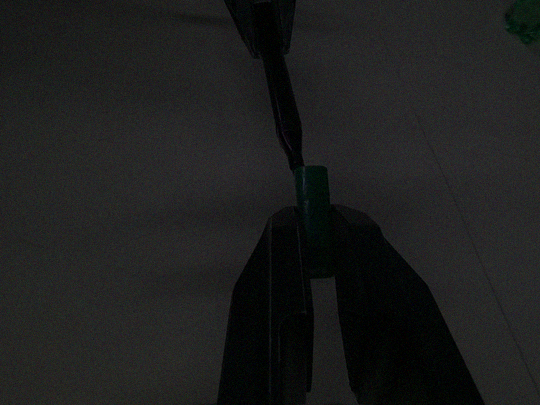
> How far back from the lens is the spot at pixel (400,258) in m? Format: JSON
{"estimate_m": 0.069}
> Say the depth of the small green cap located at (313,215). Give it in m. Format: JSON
{"estimate_m": 0.097}
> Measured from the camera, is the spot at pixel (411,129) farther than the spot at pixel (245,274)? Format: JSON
{"estimate": true}
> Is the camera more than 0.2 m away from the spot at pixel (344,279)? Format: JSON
{"estimate": false}
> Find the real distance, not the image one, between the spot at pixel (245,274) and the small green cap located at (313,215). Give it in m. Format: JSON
{"estimate_m": 0.034}
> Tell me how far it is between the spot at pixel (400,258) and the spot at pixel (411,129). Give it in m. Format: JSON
{"estimate_m": 0.260}
